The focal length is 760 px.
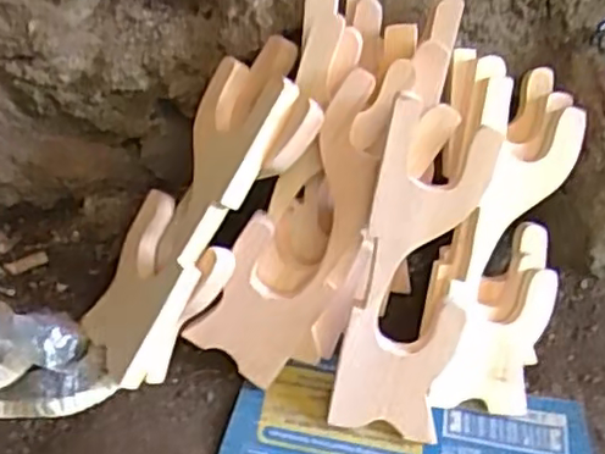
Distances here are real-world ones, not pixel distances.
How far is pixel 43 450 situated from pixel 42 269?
0.133 m

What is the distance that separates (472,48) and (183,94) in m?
0.202

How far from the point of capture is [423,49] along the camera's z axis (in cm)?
46.5

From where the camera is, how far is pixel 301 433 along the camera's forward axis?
51.2 centimetres

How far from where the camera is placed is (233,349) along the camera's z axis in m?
0.515

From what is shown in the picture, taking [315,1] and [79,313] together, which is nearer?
[315,1]

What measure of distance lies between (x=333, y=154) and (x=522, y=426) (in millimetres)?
237

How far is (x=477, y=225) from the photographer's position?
50.8cm

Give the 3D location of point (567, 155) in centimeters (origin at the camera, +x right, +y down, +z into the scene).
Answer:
(17.3, -4.7, 49.5)

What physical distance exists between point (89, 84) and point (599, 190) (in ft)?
1.173

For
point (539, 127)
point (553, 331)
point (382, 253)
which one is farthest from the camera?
point (553, 331)

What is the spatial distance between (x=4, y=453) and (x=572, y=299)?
0.423 metres

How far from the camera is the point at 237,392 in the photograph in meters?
0.526

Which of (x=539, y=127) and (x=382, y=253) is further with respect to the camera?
(x=539, y=127)

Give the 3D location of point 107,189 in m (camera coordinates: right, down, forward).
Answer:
(-0.151, -0.029, 0.591)

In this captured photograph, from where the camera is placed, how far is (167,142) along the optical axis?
1.858 feet

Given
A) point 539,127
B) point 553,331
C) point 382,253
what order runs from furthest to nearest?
1. point 553,331
2. point 539,127
3. point 382,253

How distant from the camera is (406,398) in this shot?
1.653ft

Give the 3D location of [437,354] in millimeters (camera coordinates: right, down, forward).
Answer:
(87, 82, 491)

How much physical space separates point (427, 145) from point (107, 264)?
0.833 feet

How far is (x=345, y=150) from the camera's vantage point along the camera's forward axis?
470 mm

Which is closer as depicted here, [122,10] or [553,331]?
[122,10]

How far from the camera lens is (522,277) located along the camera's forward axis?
53.1 cm
